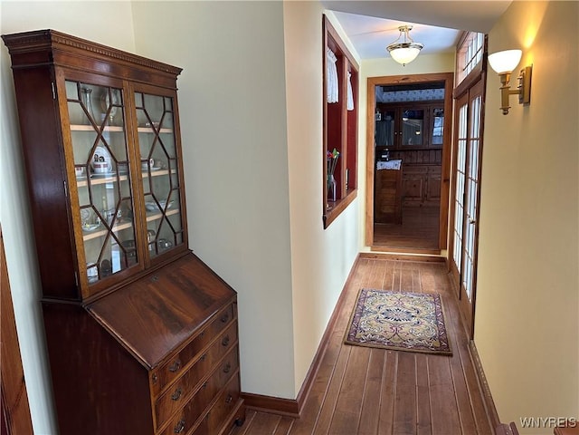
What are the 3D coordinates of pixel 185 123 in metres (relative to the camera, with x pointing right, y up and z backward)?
(-0.58, 0.52, -2.31)

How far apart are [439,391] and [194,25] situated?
2.62m

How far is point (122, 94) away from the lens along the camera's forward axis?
179 cm

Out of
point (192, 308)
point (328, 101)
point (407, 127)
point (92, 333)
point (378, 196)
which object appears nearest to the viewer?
point (92, 333)

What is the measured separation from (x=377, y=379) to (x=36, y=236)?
2.22 metres

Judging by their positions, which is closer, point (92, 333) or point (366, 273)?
point (92, 333)

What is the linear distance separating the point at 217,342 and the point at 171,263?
48 centimetres

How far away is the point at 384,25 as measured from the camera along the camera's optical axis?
145 inches

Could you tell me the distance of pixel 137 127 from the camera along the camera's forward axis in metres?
1.88

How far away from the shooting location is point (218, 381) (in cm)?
215

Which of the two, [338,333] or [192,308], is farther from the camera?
[338,333]

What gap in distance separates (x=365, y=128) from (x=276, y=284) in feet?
11.3

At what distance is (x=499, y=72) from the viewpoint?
73.5 inches

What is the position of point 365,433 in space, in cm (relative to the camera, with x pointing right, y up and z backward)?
(42, -119, -229)

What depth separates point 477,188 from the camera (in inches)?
118

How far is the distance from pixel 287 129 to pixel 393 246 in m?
3.93

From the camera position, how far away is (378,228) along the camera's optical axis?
6984 millimetres

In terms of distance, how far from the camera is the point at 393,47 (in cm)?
379

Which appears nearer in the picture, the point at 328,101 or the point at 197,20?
the point at 197,20

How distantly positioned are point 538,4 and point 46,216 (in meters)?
2.11

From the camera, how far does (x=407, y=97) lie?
9.03 meters

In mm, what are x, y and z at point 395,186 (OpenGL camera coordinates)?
(1804, 530, -7047)

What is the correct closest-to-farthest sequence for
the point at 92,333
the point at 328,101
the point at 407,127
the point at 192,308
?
1. the point at 92,333
2. the point at 192,308
3. the point at 328,101
4. the point at 407,127
